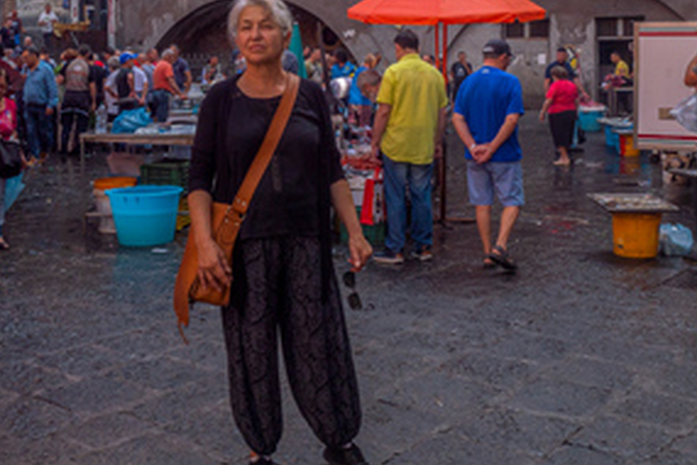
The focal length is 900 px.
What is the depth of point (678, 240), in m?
7.119
